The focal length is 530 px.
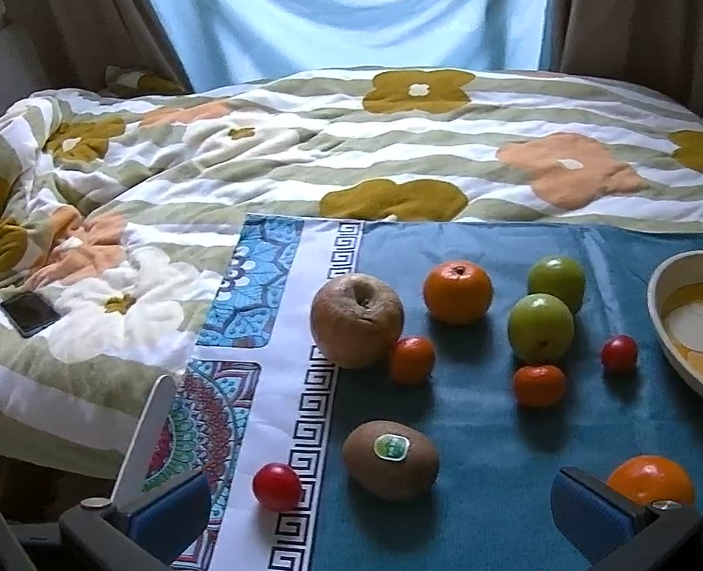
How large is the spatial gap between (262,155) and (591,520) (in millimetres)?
1075

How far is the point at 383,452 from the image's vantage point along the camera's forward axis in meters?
0.313

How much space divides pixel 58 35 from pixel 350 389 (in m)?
1.700

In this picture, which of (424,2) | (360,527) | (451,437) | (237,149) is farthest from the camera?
(424,2)

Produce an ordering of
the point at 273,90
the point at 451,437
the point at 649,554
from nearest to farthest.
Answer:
the point at 649,554, the point at 451,437, the point at 273,90

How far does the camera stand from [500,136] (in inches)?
42.01

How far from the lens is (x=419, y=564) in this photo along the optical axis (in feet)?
0.947

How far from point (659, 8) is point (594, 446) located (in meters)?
1.508

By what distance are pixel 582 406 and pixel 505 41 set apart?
1.531m

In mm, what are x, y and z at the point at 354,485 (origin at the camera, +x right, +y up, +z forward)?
(1, -132, 335)

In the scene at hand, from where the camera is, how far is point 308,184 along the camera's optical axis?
1.003m

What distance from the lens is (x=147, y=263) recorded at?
88.2 centimetres

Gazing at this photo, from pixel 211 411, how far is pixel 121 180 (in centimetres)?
86.5

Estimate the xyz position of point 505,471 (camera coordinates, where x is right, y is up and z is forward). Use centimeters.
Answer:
(10.3, -12.3, 33.1)

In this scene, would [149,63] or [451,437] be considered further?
[149,63]

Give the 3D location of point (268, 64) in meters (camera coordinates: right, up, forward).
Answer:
(-0.278, 0.742, 1.660)

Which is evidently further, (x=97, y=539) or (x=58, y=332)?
(x=58, y=332)

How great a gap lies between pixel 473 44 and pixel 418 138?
0.735m

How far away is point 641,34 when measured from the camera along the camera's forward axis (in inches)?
51.40

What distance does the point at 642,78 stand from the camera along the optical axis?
1.388 m

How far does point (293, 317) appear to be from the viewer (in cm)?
45.9

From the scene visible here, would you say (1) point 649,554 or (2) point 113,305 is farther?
(2) point 113,305

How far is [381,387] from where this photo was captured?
1.294 ft
